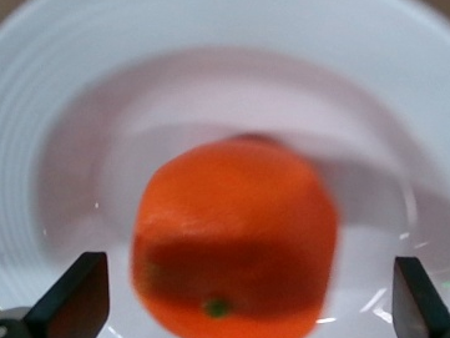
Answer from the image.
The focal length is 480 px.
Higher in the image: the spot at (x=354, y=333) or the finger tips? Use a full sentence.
In the image, the finger tips appear higher than the spot at (x=354, y=333).

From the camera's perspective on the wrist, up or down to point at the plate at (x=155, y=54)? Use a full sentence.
To point straight at the plate, the robot's hand shifts in its camera picture up.

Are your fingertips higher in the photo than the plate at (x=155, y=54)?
No.

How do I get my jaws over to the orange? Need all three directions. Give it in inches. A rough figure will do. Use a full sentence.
From the current fingertip position, the orange is reached by moving 0 in to the left, 1 in up and 1 in back.

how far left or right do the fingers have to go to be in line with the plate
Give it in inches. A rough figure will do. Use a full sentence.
Lining my fingers up with the plate takes a sideways move of 1 in to the left.

